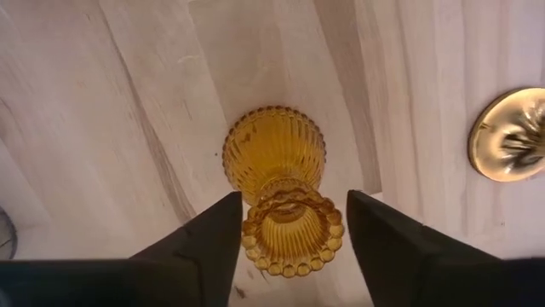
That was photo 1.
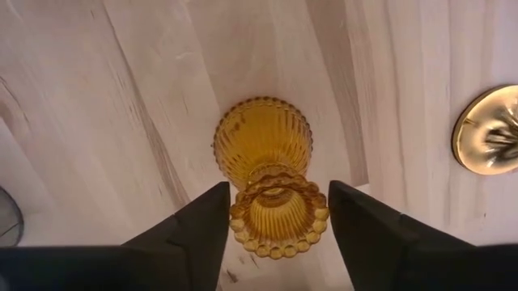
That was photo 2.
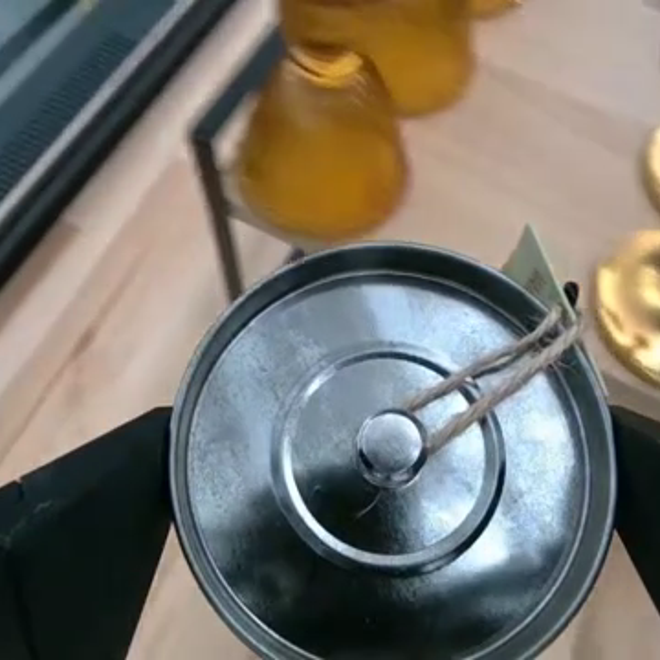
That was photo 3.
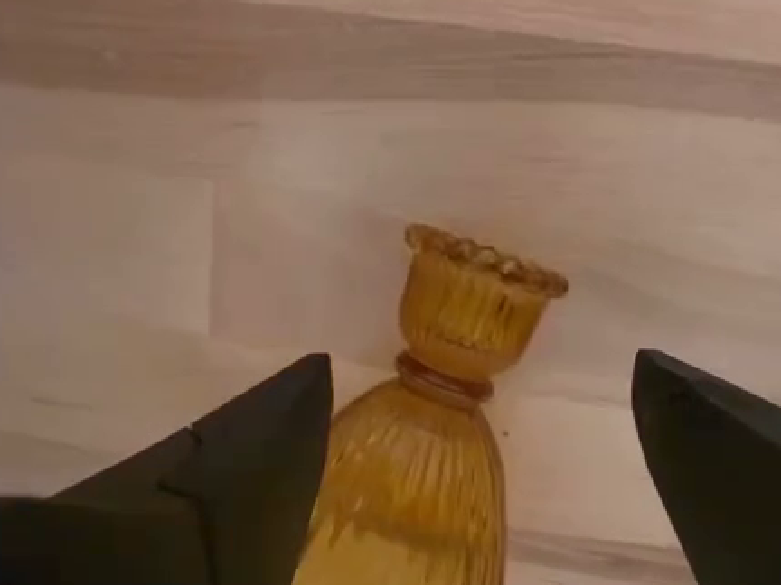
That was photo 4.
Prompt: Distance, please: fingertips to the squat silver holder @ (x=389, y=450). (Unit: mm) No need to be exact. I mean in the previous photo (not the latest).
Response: About 15 millimeters

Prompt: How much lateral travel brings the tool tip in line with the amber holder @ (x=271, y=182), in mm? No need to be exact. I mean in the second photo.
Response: Left: 5 millimeters

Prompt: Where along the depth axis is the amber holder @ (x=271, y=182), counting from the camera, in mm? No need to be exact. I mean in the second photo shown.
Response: About 98 millimeters

